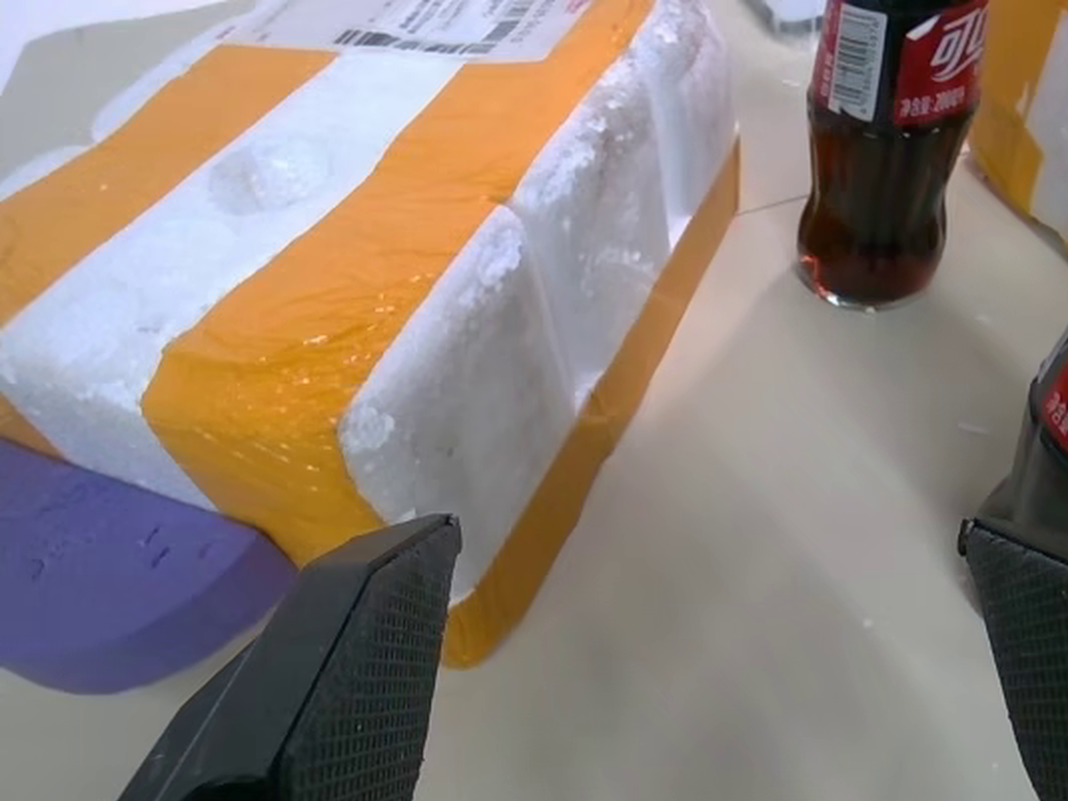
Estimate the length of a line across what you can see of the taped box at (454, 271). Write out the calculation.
Physical span ≈ 19.2 cm
Opposite edges: (116, 99), (653, 373)
Span in pixels = sqrt((653 - 116)^2 + (373 - 99)^2) = 603 px
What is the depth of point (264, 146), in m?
0.221
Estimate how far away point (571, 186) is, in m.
0.208
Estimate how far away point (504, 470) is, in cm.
20.7
